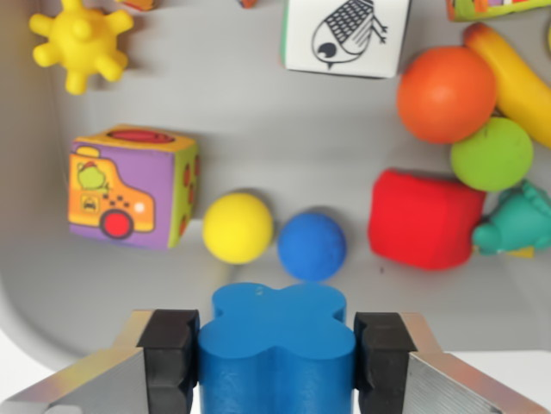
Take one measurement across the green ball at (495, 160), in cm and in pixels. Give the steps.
Actual size ≈ 5.1 cm
Opposite edges: (476, 133), (513, 185)
Apparent size = sqrt((513 - 476)^2 + (185 - 133)^2) = 64 px
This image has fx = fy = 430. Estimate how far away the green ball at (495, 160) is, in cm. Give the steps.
Depth = focal length * actual size / apparent size = 430 * 5.1 / 64 = 34.3 cm
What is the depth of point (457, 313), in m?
0.388
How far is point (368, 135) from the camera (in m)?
0.389
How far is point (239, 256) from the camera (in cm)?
36.3
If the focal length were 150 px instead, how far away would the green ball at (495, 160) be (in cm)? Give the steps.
Depth = focal length * actual size / apparent size = 150 * 5.1 / 64 = 12.0 cm
